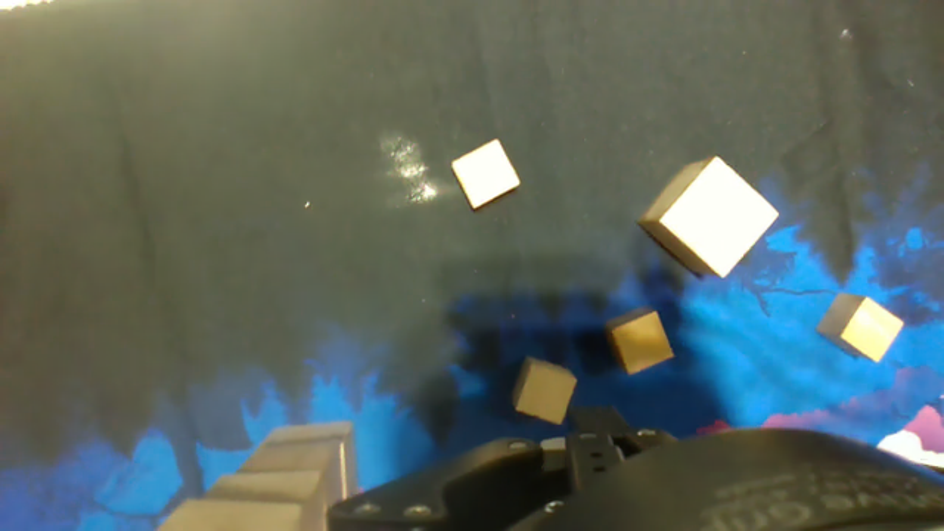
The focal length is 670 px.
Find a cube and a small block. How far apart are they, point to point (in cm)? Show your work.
Cube: at (546, 385), depth ≈ 40.3 cm
Small block: at (640, 345), depth ≈ 40.6 cm
Gap in the image plane ≈ 6.2 cm
Depth gap = 40.6 − 40.3 = 0.3 cm
Straight-line distance = √(gap in the image plane² + depth gap²) = √(6.2² + 0.3²) = 6.2 cm
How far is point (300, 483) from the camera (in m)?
0.31
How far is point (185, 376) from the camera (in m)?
0.42
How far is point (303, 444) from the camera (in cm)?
37.9
